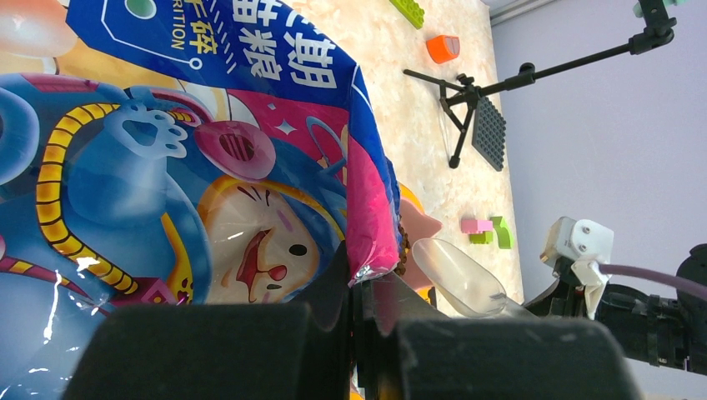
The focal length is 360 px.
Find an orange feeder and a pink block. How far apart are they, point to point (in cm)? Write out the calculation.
Orange feeder: pixel (443, 46), depth ≈ 60.5 cm
Pink block: pixel (474, 227), depth ≈ 64.2 cm
Gap across the image ≈ 31.4 cm
Depth gap = 64.2 − 60.5 = 3.7 cm
Straight-line distance = √(gap across the image² + depth gap²) = √(31.4² + 3.7²) = 31.6 cm
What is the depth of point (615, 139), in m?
0.756
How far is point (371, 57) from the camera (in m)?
0.505
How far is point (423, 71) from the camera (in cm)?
60.3
